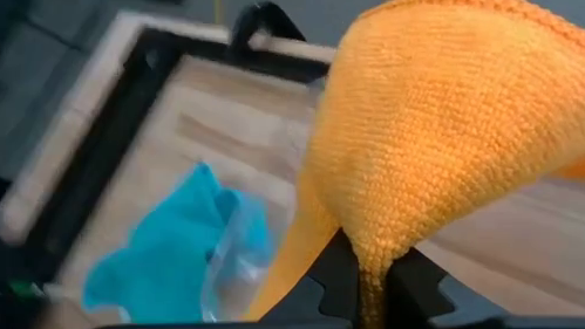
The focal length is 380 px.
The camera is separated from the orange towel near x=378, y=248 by 0.086 metres.
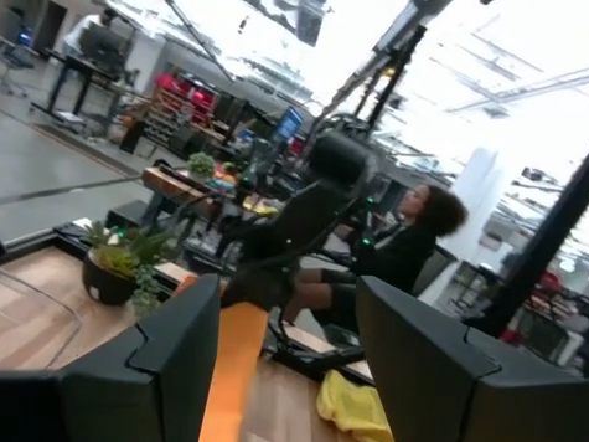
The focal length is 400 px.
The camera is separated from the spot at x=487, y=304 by 0.689 metres.
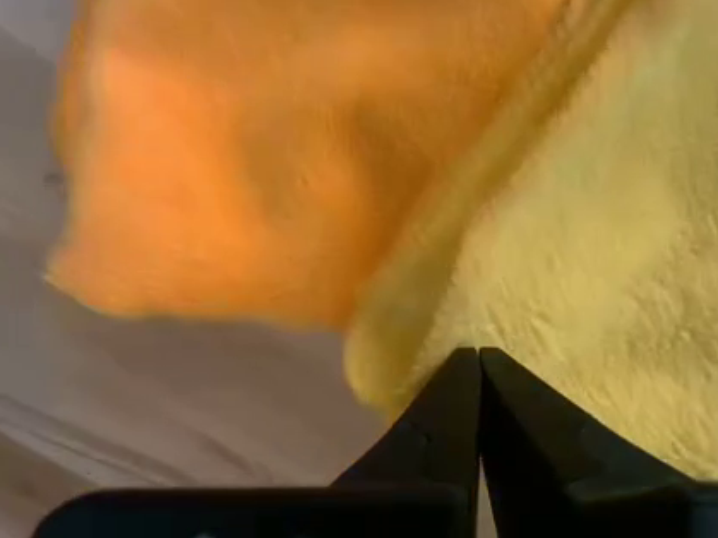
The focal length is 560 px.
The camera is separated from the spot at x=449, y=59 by 0.129 metres.
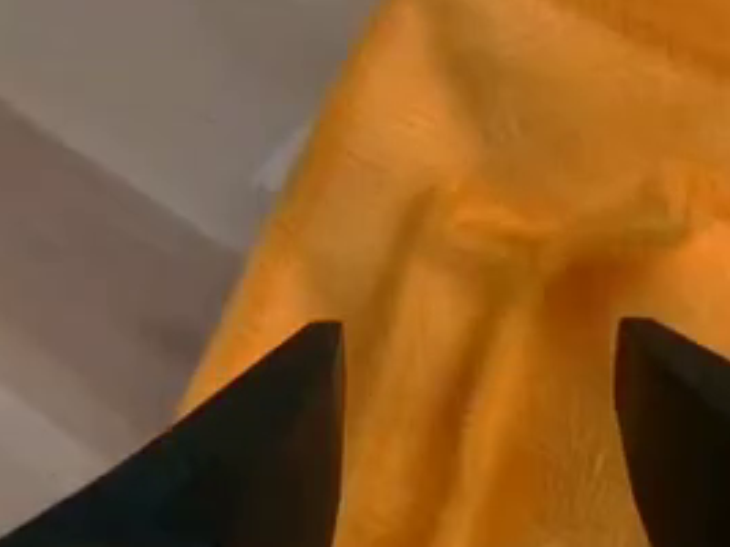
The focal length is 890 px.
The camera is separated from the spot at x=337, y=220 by 0.140 metres.
